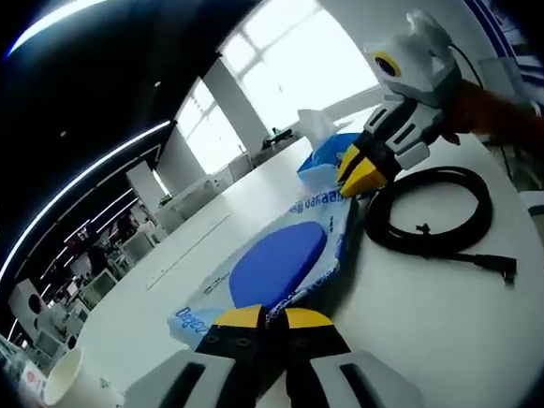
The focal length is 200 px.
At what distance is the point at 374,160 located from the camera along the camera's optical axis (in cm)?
16.3

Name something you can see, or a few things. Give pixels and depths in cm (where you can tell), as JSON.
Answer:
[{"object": "white table", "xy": [449, 325]}, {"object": "clear plastic packet", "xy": [281, 263]}, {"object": "blue tissue pack", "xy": [323, 151], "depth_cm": 26.1}, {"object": "coiled black cable", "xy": [431, 211]}, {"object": "paper cup", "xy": [61, 385]}]

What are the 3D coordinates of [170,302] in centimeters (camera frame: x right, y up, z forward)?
(-16.4, -15.6, 25.9)

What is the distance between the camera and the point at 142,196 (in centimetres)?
443.9

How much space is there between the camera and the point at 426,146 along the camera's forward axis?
122 mm

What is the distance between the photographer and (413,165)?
0.138 m

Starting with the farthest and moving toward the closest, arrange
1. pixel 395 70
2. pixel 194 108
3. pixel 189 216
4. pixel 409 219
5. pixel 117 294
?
pixel 194 108 → pixel 189 216 → pixel 117 294 → pixel 409 219 → pixel 395 70

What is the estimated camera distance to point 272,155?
2385mm

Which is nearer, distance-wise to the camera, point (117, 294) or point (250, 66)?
point (117, 294)

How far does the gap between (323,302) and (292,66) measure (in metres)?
2.687

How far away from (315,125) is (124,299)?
25.69 inches

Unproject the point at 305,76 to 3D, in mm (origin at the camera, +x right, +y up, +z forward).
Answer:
(403, 1598, 2074)

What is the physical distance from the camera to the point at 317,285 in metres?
0.121

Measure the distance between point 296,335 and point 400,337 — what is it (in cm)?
6.1

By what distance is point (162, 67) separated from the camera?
221.1 centimetres

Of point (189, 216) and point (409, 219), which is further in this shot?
point (189, 216)

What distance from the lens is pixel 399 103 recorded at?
145mm

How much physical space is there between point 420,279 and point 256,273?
131mm
